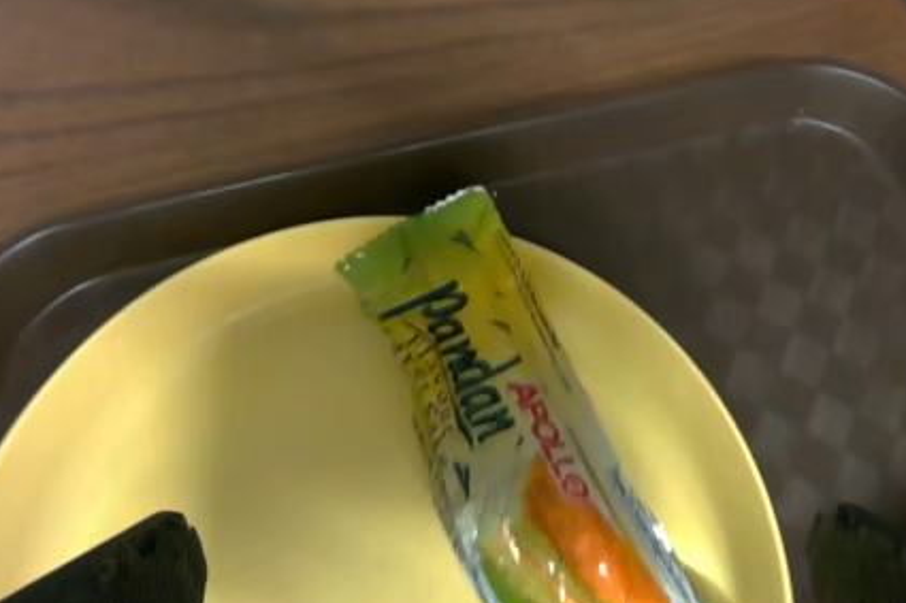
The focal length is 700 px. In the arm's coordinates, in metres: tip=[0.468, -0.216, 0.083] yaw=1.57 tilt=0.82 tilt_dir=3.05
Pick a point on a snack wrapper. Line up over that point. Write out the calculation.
Snack wrapper: pixel (555, 533)
Where the gripper would land: (467, 552)
Gap right in the image: about 0.020 m
Gap up in the image: about 0.005 m
Image right, in the arm's axes = (cos(yaw), sin(yaw)) = (cos(1.57), sin(1.57)) = (0.001, 1.000)
Image up, in the arm's axes = (-sin(yaw), cos(yaw)) = (-1.000, 0.001)
Move = gap right * image right + gap up * image up = 0.020 * (0.001, 1.000) + 0.005 * (-1.000, 0.001) = (-0.005, 0.020) m
Target = tip + move = (0.468, -0.216) + (-0.005, 0.020) = (0.463, -0.196) m
Length of the move = sqrt((-0.005)^2 + 0.020^2) = 0.021 m
Lined up to begin with (within 0.02 m)? 0.021 >= 0.02, so no
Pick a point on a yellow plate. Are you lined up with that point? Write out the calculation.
Yellow plate: pixel (220, 414)
Where the gripper would land: (467, 552)
Gap right in the image: about -0.064 m
Gap up in the image: about 0.033 m
Image right, in the arm's axes = (cos(yaw), sin(yaw)) = (cos(1.57), sin(1.57)) = (0.001, 1.000)
Image up, in the arm's axes = (-sin(yaw), cos(yaw)) = (-1.000, 0.001)
Move = gap right * image right + gap up * image up = -0.064 * (0.001, 1.000) + 0.033 * (-1.000, 0.001) = (-0.033, -0.064) m
Target = tip + move = (0.468, -0.216) + (-0.033, -0.064) = (0.435, -0.280) m
Length of the move = sqrt((-0.033)^2 + (-0.064)^2) = 0.072 m
Lined up (within 0.02 m)? 0.072 >= 0.02, so no
